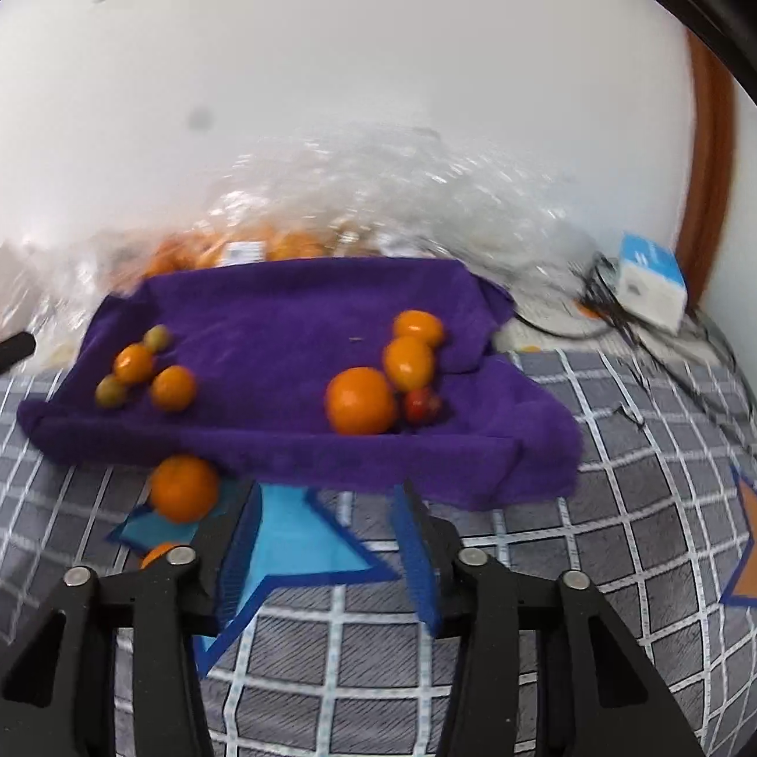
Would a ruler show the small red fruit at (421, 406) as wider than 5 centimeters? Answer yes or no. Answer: No
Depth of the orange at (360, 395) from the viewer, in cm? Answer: Roughly 19.3 centimeters.
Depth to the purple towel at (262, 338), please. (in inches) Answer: 11.6 inches, roughly.
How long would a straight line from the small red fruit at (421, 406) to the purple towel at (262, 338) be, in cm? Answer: approx 15.1 centimeters
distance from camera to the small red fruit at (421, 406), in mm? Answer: Its depth is about 206 millimeters.
